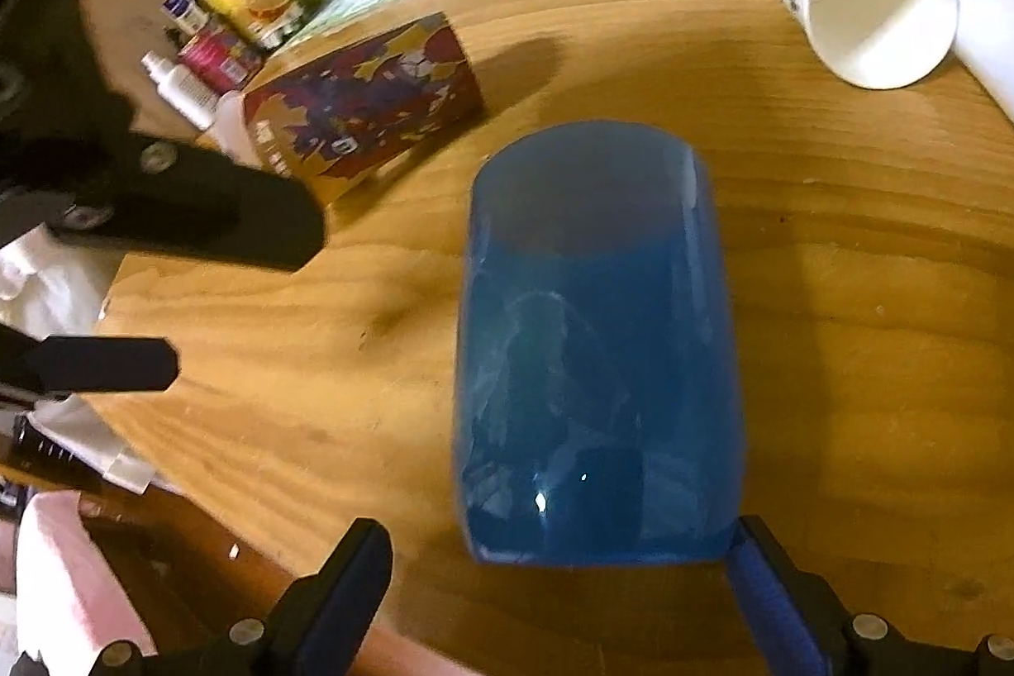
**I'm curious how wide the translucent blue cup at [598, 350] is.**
Roughly 6.0 cm

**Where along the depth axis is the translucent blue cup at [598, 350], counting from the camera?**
Roughly 9.8 cm

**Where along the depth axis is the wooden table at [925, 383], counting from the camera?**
Roughly 12.0 cm

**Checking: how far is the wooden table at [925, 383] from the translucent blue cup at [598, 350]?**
Roughly 10.0 cm

